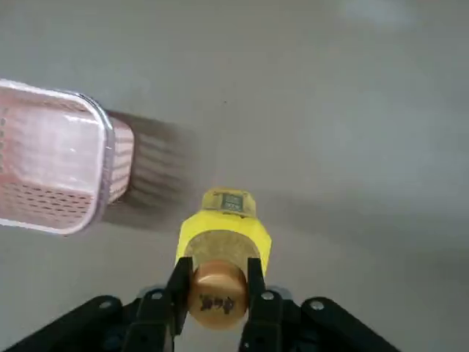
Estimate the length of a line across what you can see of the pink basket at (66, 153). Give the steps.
Real span ≈ 19.3 cm
Opposite edges: (47, 231), (70, 92)
Apparent span = sqrt((70 - 47)^2 + (231 - 92)^2) = 141 px
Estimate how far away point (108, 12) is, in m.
0.520
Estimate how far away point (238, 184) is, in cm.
55.6
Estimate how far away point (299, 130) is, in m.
0.544
